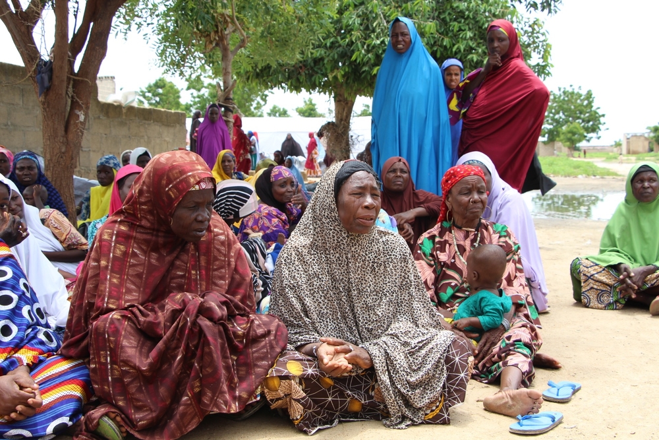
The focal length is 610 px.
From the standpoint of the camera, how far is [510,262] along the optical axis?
421cm

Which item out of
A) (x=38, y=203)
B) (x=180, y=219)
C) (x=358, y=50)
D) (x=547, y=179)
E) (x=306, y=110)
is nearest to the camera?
(x=180, y=219)

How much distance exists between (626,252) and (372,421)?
3892 mm

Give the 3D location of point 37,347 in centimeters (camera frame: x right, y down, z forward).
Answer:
(-145, 63, 301)

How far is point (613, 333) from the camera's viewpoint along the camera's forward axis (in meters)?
4.98

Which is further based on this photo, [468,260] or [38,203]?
[38,203]

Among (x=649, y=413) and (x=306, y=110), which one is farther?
(x=306, y=110)

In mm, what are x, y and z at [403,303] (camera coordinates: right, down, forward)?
(413, 467, 3385)

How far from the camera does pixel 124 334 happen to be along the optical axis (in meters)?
2.78

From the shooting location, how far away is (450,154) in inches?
241

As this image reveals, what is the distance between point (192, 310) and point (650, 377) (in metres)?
2.98

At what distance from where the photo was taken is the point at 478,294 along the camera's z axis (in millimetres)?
3854

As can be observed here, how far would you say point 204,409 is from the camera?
9.30 ft

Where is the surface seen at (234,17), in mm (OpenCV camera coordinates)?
(-1241, -2655, 7965)

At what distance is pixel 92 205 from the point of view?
258 inches

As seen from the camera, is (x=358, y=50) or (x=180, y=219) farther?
(x=358, y=50)

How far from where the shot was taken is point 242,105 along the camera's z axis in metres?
26.2

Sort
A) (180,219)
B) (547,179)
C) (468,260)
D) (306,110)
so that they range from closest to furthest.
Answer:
(180,219) < (468,260) < (547,179) < (306,110)

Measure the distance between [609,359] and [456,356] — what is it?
1.69m

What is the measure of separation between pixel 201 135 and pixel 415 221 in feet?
22.6

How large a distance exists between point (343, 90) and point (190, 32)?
6194mm

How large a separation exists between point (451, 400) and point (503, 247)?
1.42 meters

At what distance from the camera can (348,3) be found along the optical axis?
38.9 feet
